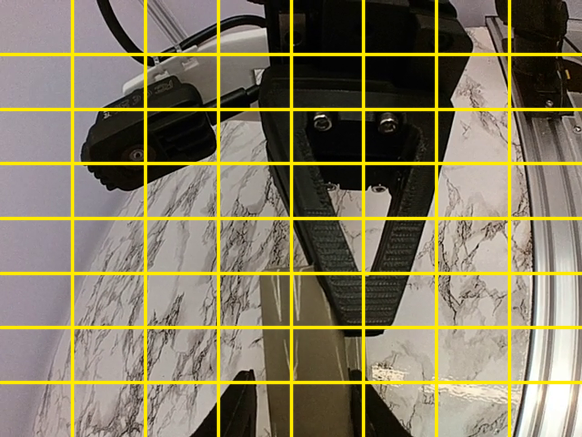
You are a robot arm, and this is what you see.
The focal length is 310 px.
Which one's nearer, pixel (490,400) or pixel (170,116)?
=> Pixel (170,116) is nearer the lens.
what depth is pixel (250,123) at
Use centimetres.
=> About 52.5 centimeters.
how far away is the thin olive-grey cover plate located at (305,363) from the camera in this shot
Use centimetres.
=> Roughly 8.1 centimeters from the viewpoint.
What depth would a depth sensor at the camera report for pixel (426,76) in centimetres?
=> It's 8.7 centimeters away.
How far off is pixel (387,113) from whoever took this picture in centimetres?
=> Pixel (387,113) sits about 9.2 centimeters away.
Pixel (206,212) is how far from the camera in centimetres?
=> That's 43.9 centimeters.
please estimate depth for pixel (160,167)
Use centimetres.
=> About 11.9 centimeters.
